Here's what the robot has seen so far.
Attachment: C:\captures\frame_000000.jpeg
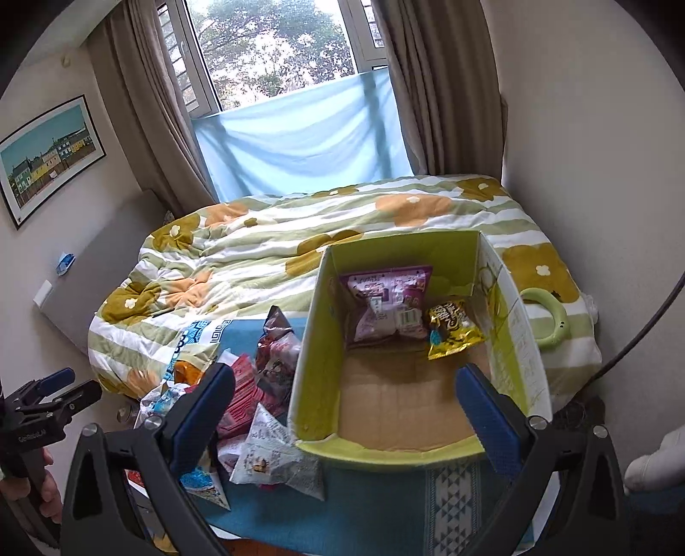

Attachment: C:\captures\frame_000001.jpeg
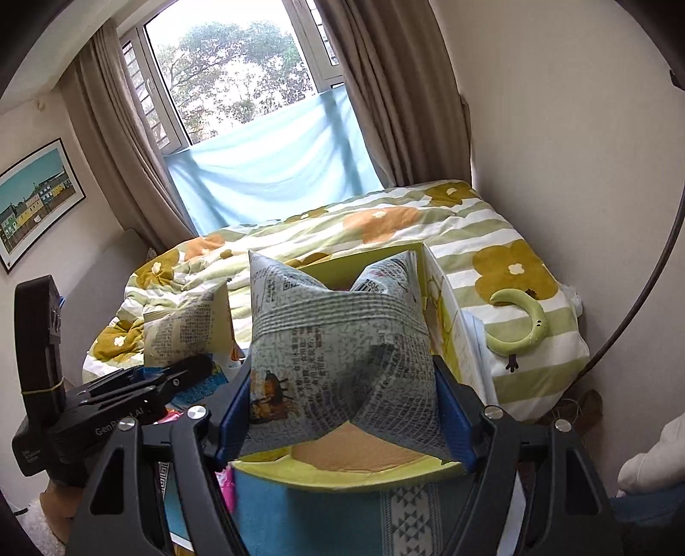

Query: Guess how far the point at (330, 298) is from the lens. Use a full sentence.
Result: The estimated depth of the point at (330, 298) from the camera is 8.2 cm.
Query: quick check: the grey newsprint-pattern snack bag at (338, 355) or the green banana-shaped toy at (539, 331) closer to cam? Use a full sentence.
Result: Of the grey newsprint-pattern snack bag at (338, 355) and the green banana-shaped toy at (539, 331), the one in front from the camera's view is the grey newsprint-pattern snack bag.
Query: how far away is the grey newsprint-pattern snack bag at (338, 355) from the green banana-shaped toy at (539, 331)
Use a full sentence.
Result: The real-world distance between the green banana-shaped toy at (539, 331) and the grey newsprint-pattern snack bag at (338, 355) is approximately 55.5 cm.
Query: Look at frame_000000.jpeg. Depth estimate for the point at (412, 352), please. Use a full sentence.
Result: Looking through the camera, the point at (412, 352) is about 34.9 cm away.
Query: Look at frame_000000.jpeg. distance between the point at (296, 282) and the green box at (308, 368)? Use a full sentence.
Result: Taking depth into account, the point at (296, 282) and the green box at (308, 368) are 55.4 cm apart.
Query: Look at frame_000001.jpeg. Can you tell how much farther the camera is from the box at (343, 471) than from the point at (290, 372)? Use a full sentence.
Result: The box at (343, 471) is farther from the camera than the point at (290, 372) by 17.6 cm.
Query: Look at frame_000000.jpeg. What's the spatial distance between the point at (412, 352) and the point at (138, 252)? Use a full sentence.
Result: The actual distance between the point at (412, 352) and the point at (138, 252) is close to 142.8 cm.
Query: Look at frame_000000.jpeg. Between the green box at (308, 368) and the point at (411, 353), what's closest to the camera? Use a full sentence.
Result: Comparing how far the green box at (308, 368) and the point at (411, 353) are from the camera, the nearer is the green box at (308, 368).
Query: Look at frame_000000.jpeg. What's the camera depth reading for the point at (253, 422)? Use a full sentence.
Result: The point at (253, 422) has a depth from the camera of 27.8 cm.
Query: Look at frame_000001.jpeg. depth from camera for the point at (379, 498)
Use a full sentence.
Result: The z-distance from the camera to the point at (379, 498) is 22.1 cm.
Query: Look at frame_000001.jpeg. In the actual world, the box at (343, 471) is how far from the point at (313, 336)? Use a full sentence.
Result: Taking depth into account, the box at (343, 471) and the point at (313, 336) are 26.3 cm apart.
